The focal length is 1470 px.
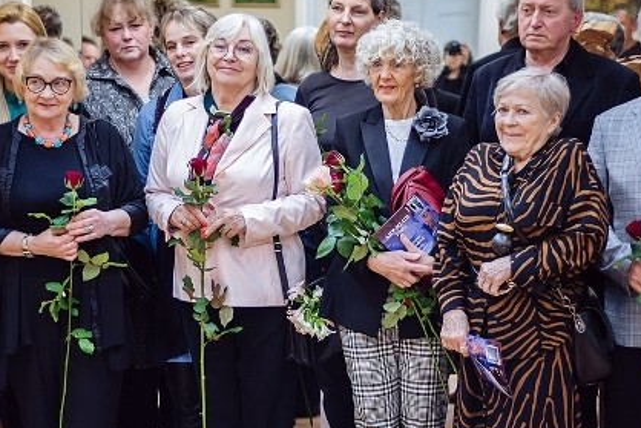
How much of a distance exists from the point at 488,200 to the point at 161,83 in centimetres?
149

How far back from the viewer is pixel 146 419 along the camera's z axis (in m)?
5.04

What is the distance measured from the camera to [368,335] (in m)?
4.03

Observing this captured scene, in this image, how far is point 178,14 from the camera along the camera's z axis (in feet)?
16.2

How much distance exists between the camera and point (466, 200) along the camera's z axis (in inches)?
153

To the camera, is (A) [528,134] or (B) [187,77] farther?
(B) [187,77]

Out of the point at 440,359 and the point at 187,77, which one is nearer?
the point at 440,359

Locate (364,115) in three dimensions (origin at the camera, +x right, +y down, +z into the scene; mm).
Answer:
(123, -276, 4164)

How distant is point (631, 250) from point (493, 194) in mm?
414

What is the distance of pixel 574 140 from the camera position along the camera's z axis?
12.8 feet

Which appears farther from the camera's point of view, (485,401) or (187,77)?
(187,77)

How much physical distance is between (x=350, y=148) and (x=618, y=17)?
1.60 m

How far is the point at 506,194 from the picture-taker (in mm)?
3842

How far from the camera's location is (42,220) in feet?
14.0

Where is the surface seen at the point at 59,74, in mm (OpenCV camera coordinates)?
(-748, -399, 4221)

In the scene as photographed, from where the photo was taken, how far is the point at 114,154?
4.34 metres

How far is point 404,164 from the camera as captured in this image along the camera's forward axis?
4.10m

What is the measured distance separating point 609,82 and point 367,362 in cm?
110

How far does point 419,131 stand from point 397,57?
21cm

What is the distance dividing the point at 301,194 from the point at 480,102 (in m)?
0.62

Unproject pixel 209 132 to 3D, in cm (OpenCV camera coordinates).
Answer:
(-32, -23, 421)
